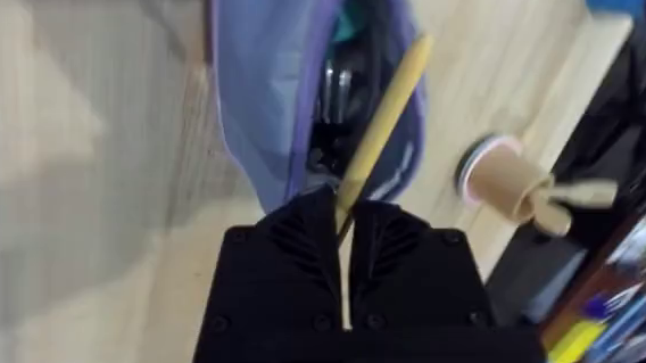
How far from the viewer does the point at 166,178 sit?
28.7 cm

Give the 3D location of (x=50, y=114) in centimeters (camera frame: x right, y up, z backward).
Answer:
(-15.1, 3.7, -23.8)

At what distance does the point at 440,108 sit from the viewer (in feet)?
1.214

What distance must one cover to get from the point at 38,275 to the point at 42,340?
0.200 feet

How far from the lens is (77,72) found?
23.3 cm

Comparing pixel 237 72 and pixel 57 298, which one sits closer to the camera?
pixel 237 72

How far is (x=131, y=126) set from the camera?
260 mm

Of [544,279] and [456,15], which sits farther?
[544,279]

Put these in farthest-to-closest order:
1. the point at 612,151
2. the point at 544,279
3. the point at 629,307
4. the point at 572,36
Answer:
the point at 544,279 > the point at 612,151 > the point at 629,307 > the point at 572,36

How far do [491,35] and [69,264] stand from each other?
372 millimetres

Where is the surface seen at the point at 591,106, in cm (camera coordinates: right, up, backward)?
(143.4, 40.1, -214.3)

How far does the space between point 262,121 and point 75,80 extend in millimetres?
112

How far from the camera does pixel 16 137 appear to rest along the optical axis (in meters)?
0.236

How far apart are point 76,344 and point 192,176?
0.527ft

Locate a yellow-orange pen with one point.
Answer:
(386, 102)

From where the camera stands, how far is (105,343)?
1.104ft

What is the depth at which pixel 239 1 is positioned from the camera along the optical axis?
0.197 metres

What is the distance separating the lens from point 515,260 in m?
2.679
